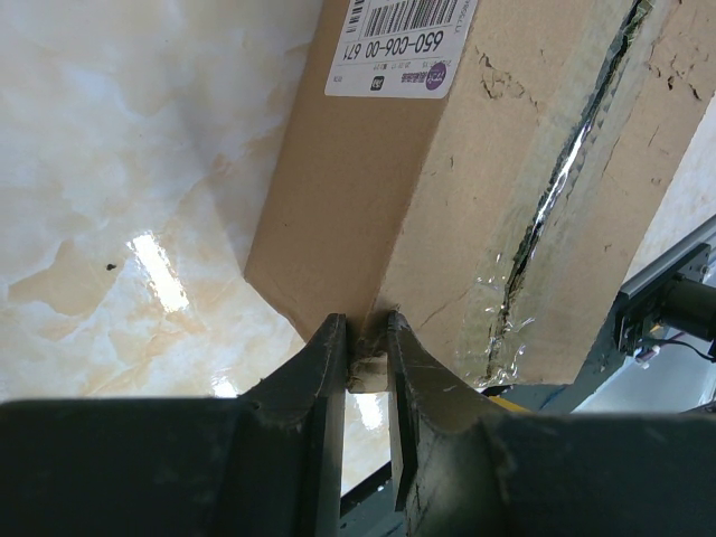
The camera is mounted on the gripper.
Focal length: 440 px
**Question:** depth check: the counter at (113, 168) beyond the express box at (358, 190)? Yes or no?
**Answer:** yes

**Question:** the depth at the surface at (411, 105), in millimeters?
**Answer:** 135

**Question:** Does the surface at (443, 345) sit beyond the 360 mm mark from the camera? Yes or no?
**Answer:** no

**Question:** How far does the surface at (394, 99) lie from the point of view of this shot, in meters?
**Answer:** 0.142

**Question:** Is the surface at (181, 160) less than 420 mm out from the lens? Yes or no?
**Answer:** yes

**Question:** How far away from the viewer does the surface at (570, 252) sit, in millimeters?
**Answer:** 195

